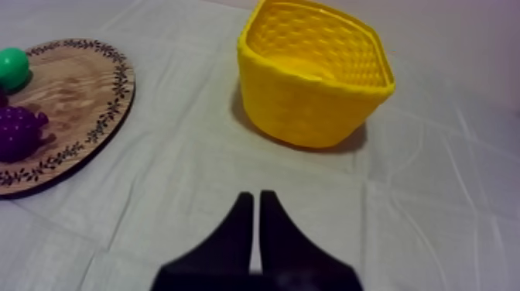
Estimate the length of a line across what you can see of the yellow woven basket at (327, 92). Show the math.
True size ≈ 15.8 cm
Edge pixels: (238, 39), (375, 108)
Apparent size = √((375 - 238)² + (108 - 39)²) = 153 px
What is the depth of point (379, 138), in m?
0.402
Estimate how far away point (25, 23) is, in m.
0.434
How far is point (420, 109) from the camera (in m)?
0.481
